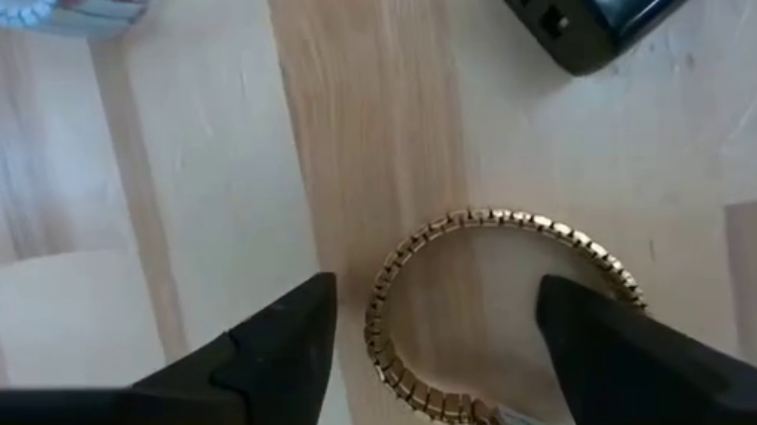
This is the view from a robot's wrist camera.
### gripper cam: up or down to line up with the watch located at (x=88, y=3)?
Up

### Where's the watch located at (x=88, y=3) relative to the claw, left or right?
Left

